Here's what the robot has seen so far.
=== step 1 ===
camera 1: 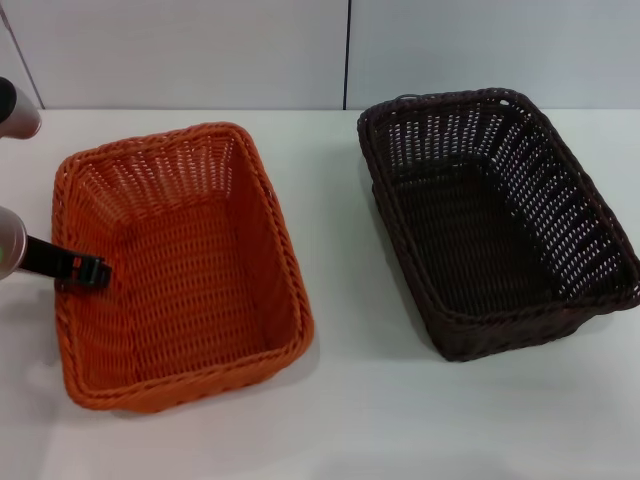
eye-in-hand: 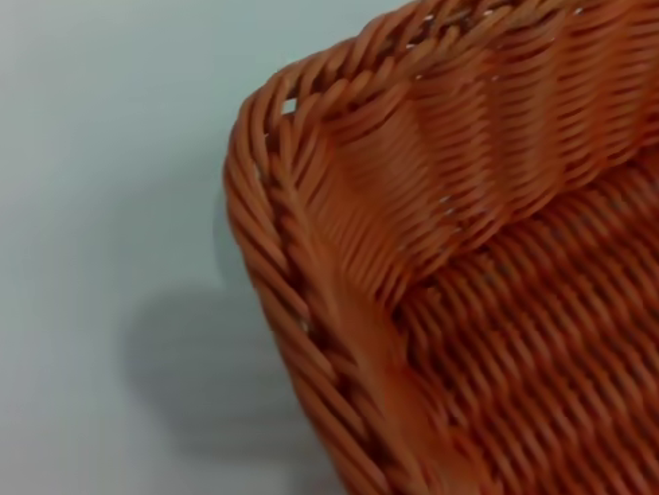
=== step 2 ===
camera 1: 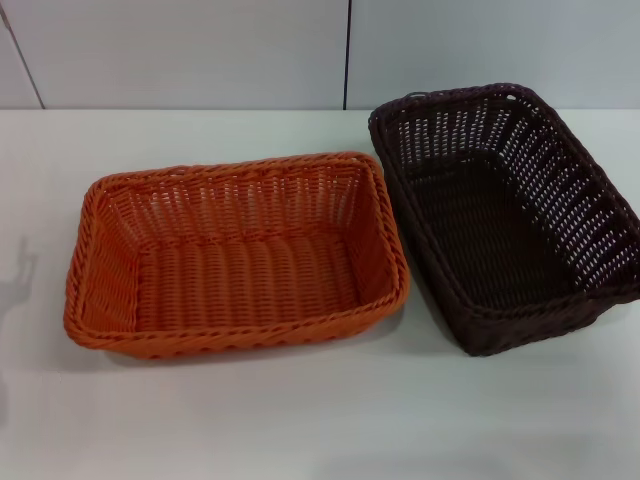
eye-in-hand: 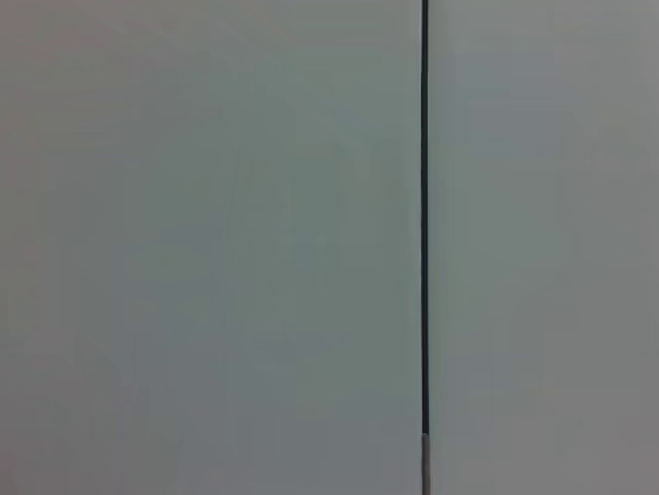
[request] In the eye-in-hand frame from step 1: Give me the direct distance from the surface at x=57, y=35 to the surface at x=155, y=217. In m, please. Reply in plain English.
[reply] Looks like 0.091 m.
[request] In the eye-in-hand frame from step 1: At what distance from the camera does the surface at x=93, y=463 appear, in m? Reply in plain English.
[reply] I'd say 0.239 m.
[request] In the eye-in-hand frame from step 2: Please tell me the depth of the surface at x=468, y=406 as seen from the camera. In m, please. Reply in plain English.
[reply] It's about 0.475 m away.
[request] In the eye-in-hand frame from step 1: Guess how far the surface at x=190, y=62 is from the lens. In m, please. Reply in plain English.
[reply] 0.307 m, roughly.
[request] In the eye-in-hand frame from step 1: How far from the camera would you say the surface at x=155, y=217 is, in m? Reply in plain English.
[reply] Roughly 0.276 m.
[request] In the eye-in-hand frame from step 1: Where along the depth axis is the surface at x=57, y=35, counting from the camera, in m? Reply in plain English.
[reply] The depth is 0.310 m.
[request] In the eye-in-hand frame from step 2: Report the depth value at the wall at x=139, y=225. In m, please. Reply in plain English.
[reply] It's roughly 0.520 m from the lens.
